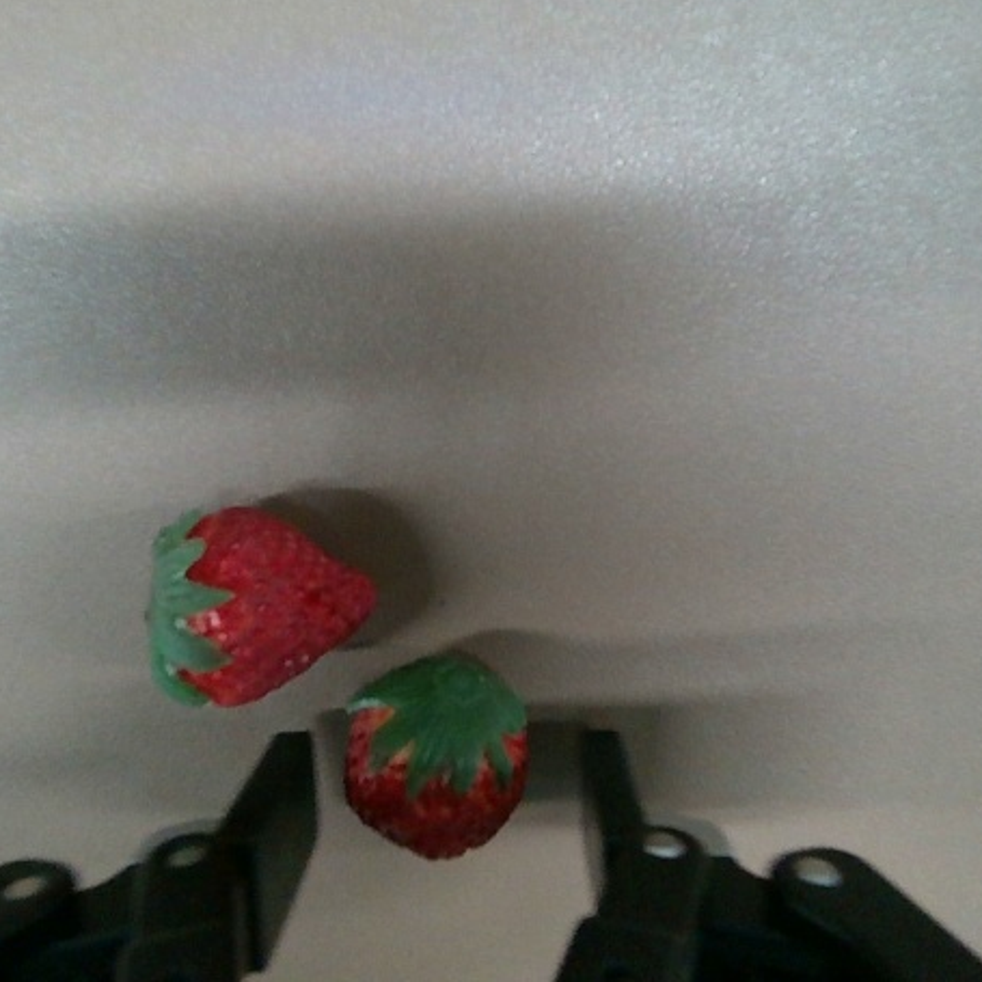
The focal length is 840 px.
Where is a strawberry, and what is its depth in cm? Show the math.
Location: (253, 603)
Edges: (149, 606), (372, 606)
Size in the image = 372 - 149 = 223 px
Actual size ≈ 3.5 cm
Depth = focal length × actual size / size in the image = 840 × 3.5 / 223 = 13.2 cm
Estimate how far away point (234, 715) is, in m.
0.16
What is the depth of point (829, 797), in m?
0.16
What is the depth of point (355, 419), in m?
0.14
